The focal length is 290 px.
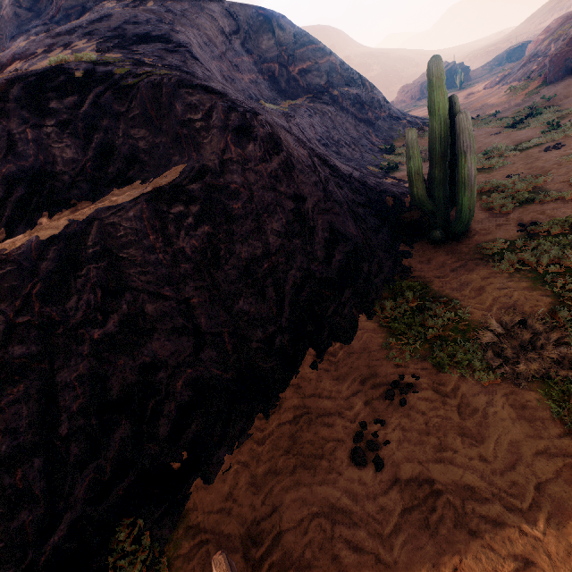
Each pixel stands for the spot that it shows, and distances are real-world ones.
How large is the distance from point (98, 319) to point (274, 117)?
10310 mm

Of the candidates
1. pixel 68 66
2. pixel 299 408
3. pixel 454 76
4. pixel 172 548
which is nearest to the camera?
pixel 172 548

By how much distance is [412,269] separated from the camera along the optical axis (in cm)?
693

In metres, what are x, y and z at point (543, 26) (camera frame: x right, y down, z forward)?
(69.25, -69.73, 76.81)

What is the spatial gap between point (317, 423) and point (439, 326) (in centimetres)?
272

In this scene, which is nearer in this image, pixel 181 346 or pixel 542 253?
pixel 181 346

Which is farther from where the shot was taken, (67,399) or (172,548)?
(67,399)

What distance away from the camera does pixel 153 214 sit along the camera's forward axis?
16.2 feet

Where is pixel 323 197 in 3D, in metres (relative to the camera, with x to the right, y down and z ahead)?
(0.87, -2.08, 6.70)

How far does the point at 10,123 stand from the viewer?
6098 mm

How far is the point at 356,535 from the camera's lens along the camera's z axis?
9.92 ft

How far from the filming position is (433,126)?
651 cm

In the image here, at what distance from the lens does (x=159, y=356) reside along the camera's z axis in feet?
14.9

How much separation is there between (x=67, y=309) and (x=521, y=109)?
26.7 m

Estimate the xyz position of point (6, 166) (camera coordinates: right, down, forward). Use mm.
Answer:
(-5775, -2467, 5914)

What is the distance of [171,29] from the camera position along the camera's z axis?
1310 centimetres

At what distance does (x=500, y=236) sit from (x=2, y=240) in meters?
10.9

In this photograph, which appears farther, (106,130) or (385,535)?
(106,130)

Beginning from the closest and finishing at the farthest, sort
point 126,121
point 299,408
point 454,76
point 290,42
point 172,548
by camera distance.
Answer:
point 172,548, point 299,408, point 126,121, point 290,42, point 454,76

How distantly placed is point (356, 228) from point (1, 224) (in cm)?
749

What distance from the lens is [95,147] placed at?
6227 millimetres

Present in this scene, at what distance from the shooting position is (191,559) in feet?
11.0

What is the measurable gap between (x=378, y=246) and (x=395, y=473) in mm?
5125
